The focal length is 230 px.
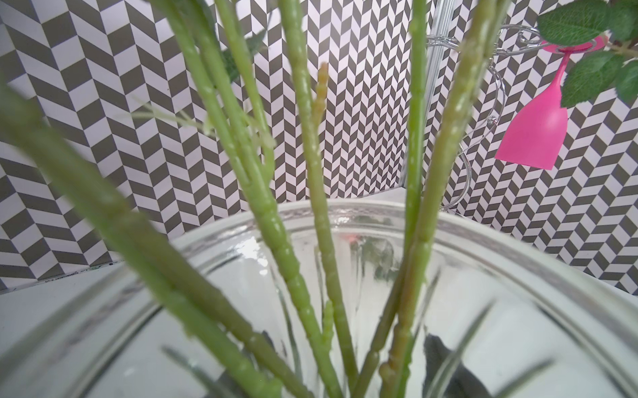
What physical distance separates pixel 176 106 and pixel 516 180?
762 millimetres

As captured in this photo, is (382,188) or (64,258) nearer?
(64,258)

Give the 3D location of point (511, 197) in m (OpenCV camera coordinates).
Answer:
(0.516, -0.004, 0.587)

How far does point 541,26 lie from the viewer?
7.67 inches

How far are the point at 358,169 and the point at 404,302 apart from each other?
0.596 metres

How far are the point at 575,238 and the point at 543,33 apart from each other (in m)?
0.558

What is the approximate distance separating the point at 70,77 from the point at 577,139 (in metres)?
0.869

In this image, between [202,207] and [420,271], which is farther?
[202,207]

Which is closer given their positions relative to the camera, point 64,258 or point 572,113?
point 64,258

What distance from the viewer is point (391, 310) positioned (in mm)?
75

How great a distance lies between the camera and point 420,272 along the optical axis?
0.067 meters

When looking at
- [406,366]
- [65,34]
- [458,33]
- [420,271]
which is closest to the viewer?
[420,271]

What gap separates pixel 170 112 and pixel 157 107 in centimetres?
1.5

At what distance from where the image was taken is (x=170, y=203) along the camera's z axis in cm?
39.6

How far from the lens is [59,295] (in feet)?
0.974

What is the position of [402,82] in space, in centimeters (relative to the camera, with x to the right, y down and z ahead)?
(23.5, -30.4, 63.5)

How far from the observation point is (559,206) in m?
0.511

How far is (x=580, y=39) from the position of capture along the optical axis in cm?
17.7

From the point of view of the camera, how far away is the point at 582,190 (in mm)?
477

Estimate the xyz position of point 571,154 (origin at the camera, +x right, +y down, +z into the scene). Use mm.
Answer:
(558, -93, 479)

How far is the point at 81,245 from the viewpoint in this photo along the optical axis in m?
0.343

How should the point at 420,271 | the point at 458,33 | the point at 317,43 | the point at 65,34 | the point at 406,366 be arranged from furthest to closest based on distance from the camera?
the point at 458,33 → the point at 317,43 → the point at 65,34 → the point at 406,366 → the point at 420,271

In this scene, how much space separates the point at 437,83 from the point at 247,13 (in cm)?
55.4
